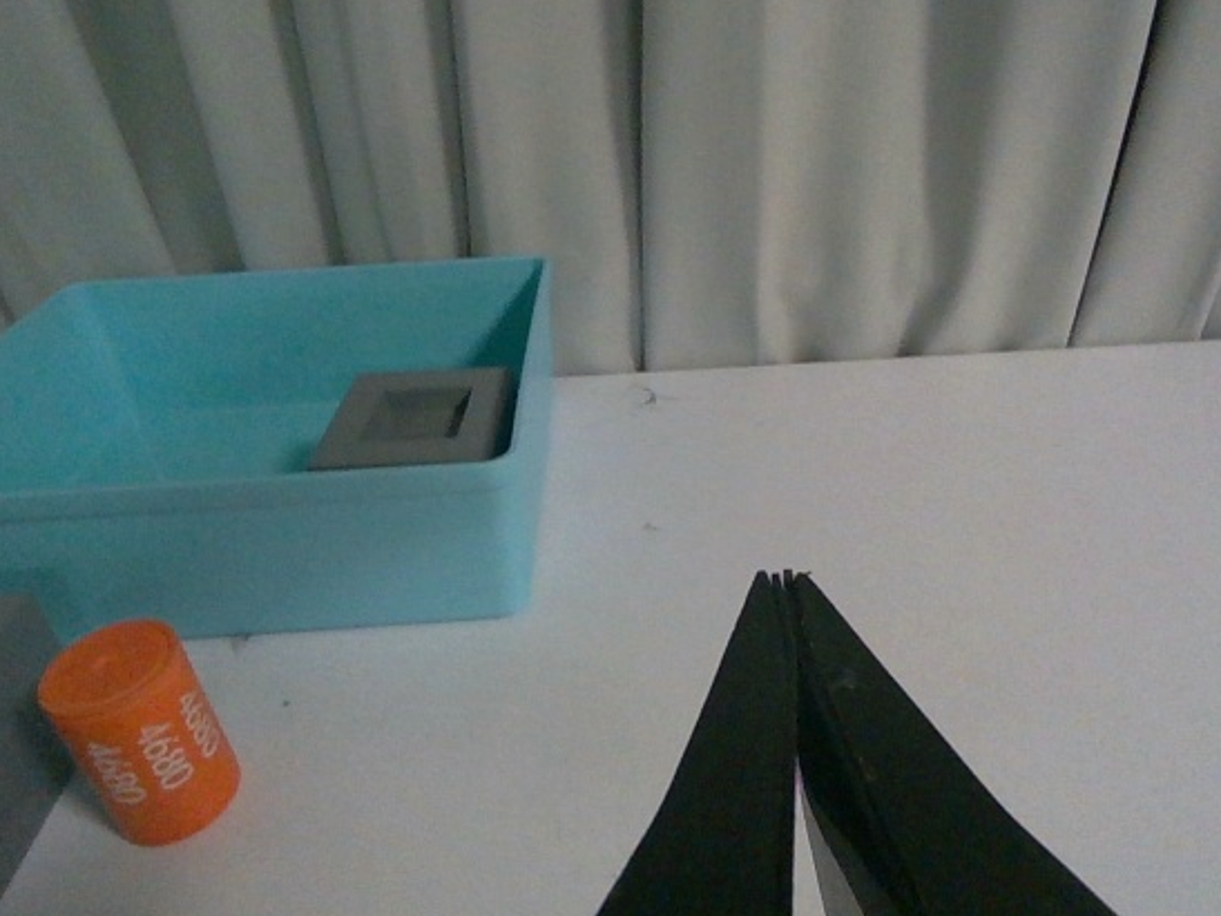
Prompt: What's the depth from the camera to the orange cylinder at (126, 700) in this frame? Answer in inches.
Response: roughly 12.4 in

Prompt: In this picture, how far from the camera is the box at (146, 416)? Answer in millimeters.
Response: roughly 626 mm

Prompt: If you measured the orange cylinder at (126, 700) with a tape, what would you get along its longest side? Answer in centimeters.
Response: roughly 9.0 cm

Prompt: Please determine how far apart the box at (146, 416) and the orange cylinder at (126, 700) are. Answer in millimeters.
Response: roughly 371 mm

